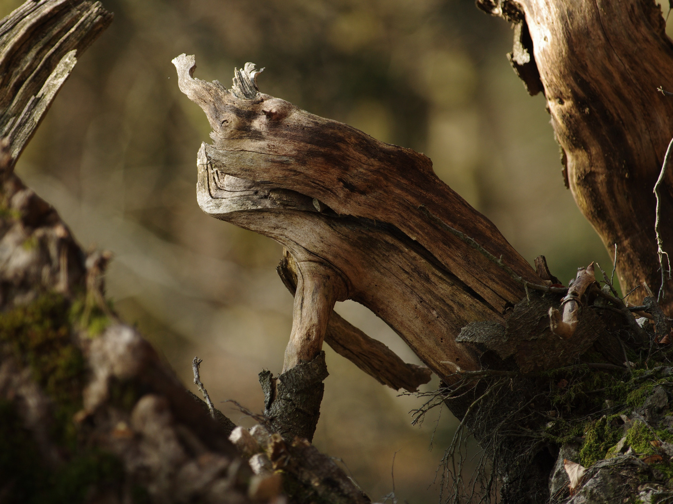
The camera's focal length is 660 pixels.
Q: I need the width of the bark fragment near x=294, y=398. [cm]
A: 7.7 centimeters.
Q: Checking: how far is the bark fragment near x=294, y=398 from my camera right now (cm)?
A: 78.0 centimeters.
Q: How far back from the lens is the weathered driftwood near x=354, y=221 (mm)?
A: 820 millimeters.
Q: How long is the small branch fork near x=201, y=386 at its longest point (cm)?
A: 7.7 centimeters.
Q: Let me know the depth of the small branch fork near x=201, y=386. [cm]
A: 78.7 centimeters.
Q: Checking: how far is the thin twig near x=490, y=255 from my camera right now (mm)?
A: 748 millimeters.
